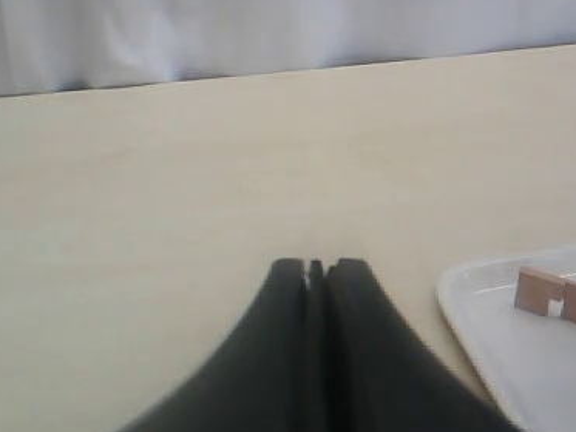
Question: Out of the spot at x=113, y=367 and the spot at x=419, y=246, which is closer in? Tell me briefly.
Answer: I'd say the spot at x=113, y=367.

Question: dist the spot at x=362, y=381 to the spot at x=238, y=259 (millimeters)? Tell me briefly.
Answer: Close to 384 millimeters.

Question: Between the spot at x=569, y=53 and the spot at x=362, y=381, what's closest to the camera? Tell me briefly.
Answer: I'd say the spot at x=362, y=381.

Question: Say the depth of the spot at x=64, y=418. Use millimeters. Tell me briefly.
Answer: The depth is 376 millimeters.

